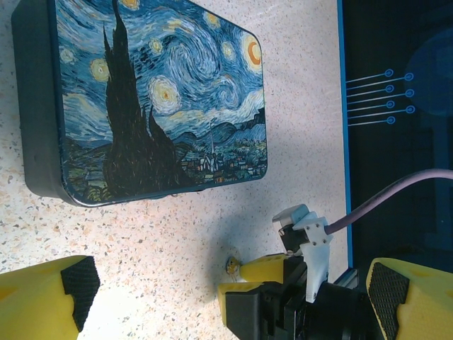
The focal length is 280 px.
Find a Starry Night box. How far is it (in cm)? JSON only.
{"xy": [142, 97], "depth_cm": 15.7}
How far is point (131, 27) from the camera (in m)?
0.152
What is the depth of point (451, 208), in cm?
57.4
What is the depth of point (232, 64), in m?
0.219
